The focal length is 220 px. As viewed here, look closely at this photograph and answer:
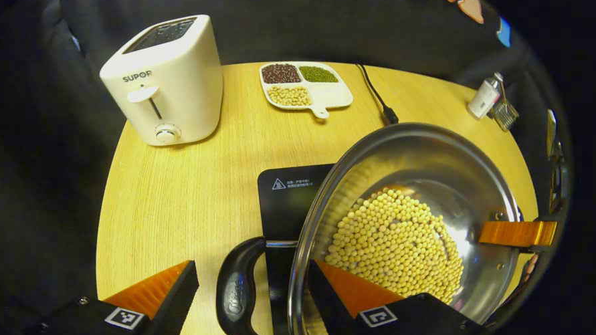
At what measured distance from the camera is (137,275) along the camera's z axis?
0.173 meters

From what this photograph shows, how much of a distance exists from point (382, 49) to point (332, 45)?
0.448 ft

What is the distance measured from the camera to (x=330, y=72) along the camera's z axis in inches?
15.64

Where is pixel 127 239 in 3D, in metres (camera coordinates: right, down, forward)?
(-0.214, 0.106, 0.194)

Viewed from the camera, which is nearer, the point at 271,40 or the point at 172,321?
the point at 172,321

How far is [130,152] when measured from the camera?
262 mm

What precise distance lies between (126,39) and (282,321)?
599 mm

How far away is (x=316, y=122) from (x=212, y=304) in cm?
32.0

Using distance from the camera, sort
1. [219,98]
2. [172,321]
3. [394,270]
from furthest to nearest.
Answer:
[219,98]
[394,270]
[172,321]

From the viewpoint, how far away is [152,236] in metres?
0.205

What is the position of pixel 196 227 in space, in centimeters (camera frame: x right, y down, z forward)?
(-11.7, 8.1, 22.2)

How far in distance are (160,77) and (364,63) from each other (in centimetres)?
48.0

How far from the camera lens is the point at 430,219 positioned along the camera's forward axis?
8.53 inches

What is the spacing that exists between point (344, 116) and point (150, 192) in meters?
0.328

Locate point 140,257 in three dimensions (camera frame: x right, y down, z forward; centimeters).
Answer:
(-18.7, 12.7, 18.7)

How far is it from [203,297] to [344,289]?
0.174 m

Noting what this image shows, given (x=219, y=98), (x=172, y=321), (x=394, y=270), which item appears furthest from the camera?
(x=219, y=98)

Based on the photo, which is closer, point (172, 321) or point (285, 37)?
point (172, 321)

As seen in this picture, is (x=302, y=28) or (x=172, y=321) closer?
(x=172, y=321)

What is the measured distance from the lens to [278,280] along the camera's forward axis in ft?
0.619

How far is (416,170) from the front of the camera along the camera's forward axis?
0.711ft

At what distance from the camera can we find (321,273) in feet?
0.399

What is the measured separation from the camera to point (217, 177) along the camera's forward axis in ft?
0.855
